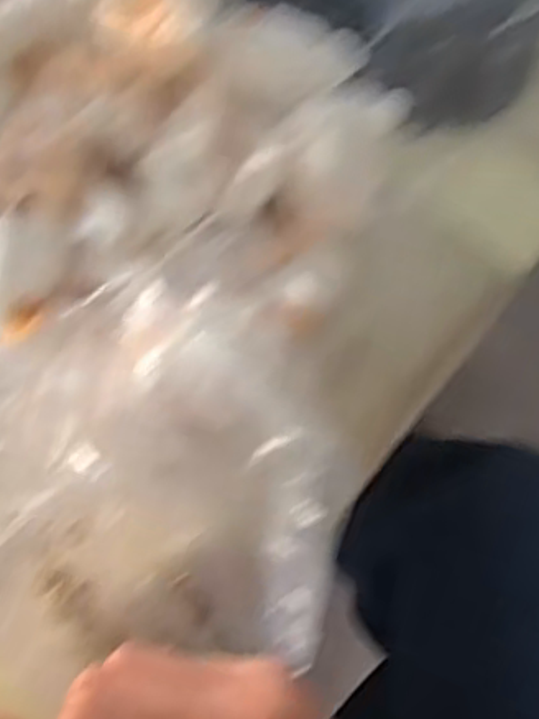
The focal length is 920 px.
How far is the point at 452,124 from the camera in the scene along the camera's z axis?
1.393 ft

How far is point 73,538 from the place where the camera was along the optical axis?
346mm

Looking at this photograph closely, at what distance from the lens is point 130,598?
34.3 cm

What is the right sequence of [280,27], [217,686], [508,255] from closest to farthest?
[217,686] < [280,27] < [508,255]

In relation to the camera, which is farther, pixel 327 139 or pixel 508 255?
pixel 508 255

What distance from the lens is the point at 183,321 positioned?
1.113 ft

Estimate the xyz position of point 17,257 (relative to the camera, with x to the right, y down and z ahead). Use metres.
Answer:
(-0.097, -0.039, 0.356)

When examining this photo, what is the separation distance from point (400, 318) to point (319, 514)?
0.11m

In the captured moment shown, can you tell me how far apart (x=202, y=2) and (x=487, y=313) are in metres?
0.17

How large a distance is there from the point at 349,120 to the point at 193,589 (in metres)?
0.19

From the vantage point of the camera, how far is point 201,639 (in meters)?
0.35

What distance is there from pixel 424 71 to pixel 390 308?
0.10 metres

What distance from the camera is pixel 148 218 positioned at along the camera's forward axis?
0.36 meters

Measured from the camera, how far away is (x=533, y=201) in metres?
0.41

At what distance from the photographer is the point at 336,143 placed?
36.9 cm

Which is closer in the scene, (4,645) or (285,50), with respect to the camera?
(4,645)

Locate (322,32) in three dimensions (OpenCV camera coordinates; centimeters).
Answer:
(1.9, -12.3, 37.3)

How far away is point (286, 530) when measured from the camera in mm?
318

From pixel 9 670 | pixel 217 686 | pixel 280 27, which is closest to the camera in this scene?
pixel 217 686

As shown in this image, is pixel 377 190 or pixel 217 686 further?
pixel 377 190

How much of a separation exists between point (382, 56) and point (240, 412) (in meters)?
0.16

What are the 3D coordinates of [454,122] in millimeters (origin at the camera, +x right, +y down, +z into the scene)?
(80, -101, 424)

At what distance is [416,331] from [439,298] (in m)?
0.02
